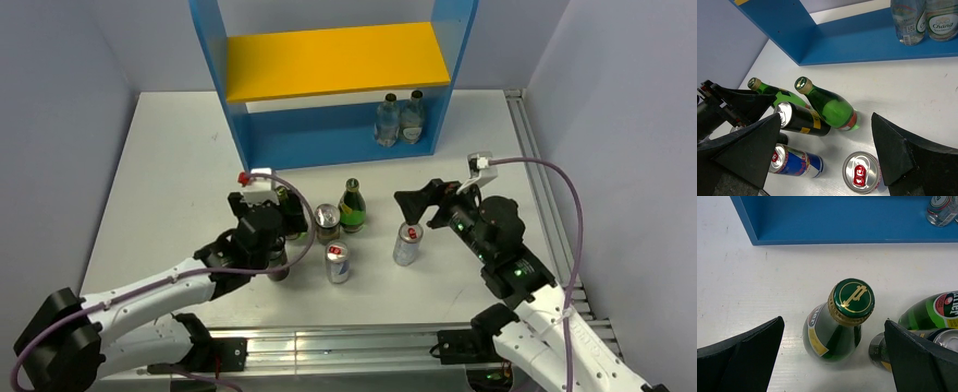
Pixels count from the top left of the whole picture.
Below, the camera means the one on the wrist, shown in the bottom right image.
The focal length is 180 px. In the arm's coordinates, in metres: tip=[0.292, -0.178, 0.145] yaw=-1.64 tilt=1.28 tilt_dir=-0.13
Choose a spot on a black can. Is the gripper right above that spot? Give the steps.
Black can: pixel (956, 344)
Spot straight below the gripper: (833, 323)
Gap right in the picture ≈ 0.098 m
Gap up in the picture ≈ -0.017 m
Picture right, in the arm's axes = (cos(yaw), sin(yaw)) = (cos(-1.64), sin(-1.64)) = (-0.069, -0.998)
Picture up, in the arm's axes = (-sin(yaw), cos(yaw)) = (0.998, -0.069)
Move = gap right * picture right + gap up * picture up = 0.098 * (-0.069, -0.998) + (-0.017) * (0.998, -0.069) = (-0.024, -0.097) m
Goal = tip + move = (0.292, -0.178) + (-0.024, -0.097) = (0.268, -0.275) m
Distance to move = sqrt((-0.024)^2 + (-0.097)^2) = 0.100 m
Lined up (within 0.02 m)? 0.100 >= 0.02, so no
